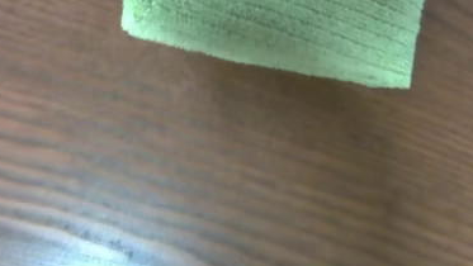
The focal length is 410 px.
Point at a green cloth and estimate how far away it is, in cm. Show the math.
Location: (312, 17)
Edge pixels: (122, 24), (419, 24)
Size in the image = 419 - 122 = 297 px
True size ≈ 16.1 cm
Distance from the camera = focal length × true size / size in the image = 410 × 16.1 / 297 = 22.2 cm
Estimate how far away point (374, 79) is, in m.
0.237
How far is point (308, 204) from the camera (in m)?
0.267
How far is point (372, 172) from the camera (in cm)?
27.4
